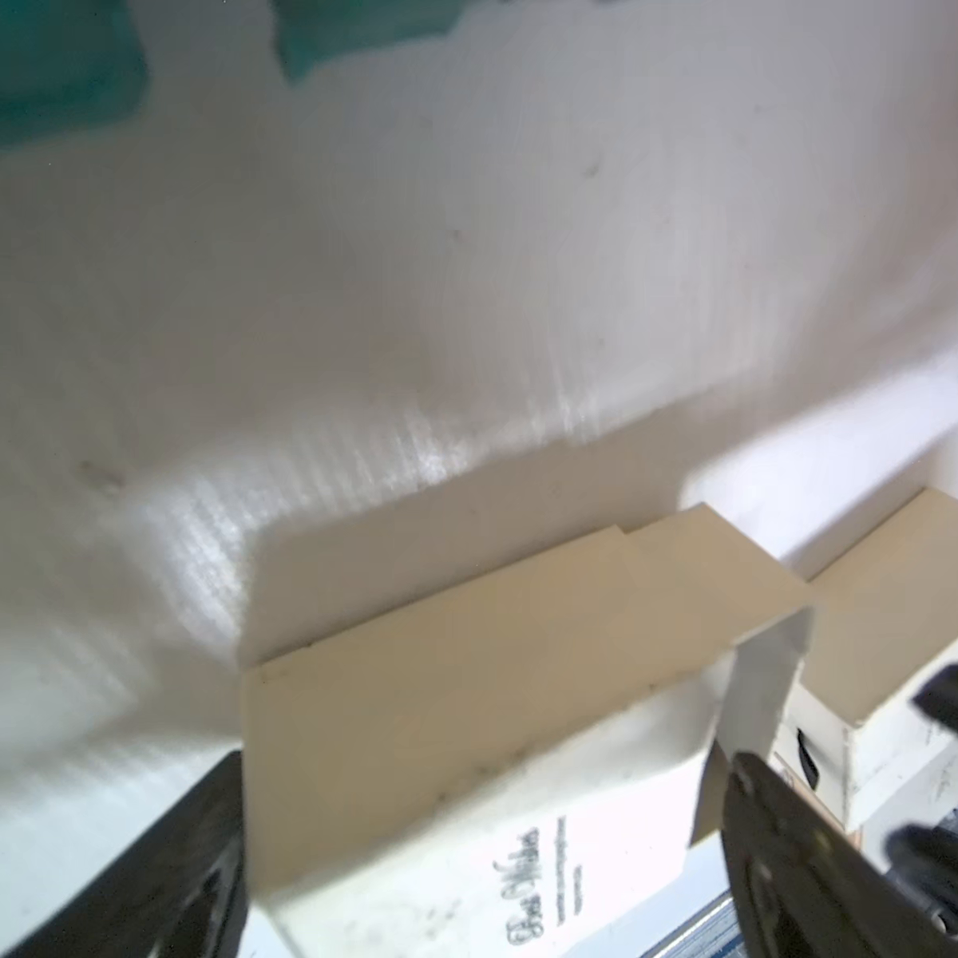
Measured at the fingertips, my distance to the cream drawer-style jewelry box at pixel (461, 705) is 0.018 meters.
